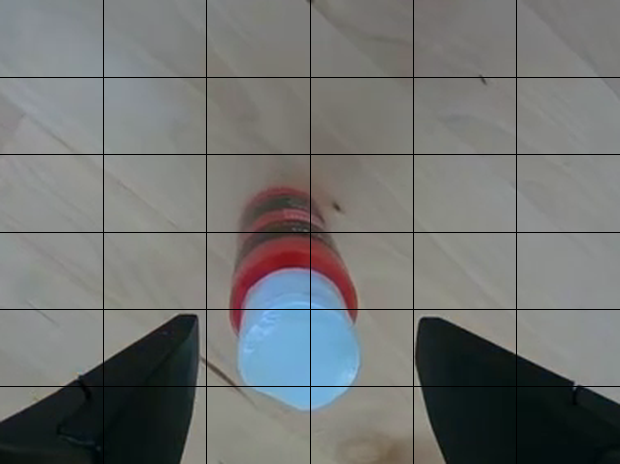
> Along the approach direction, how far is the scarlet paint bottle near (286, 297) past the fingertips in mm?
10 millimeters
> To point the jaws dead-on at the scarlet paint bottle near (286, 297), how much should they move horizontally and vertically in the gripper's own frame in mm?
4 millimeters left, 5 millimeters up
